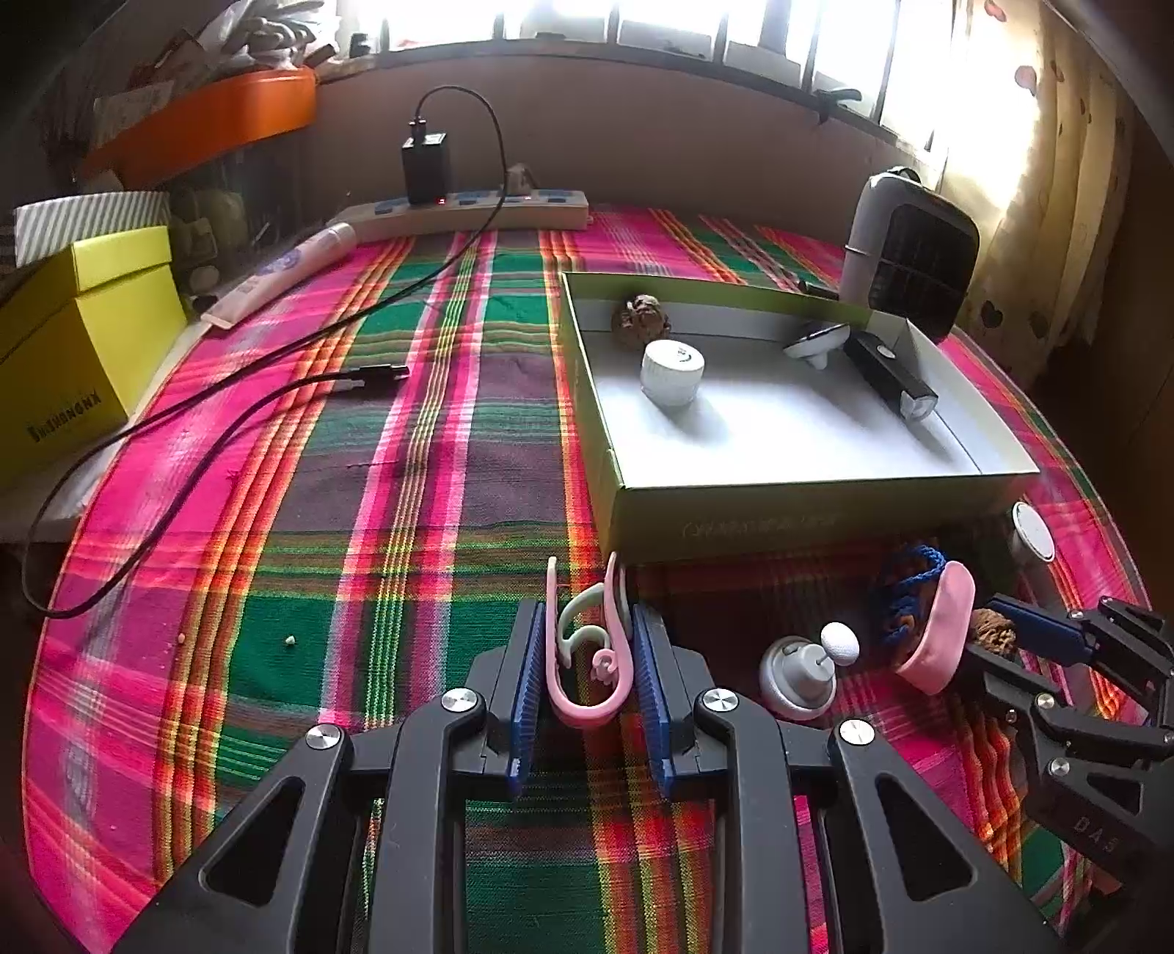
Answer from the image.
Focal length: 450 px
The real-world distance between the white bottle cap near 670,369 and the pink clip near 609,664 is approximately 12.2 centimeters.
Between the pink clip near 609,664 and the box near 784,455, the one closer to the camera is the pink clip.
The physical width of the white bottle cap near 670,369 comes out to 2.6 centimeters.
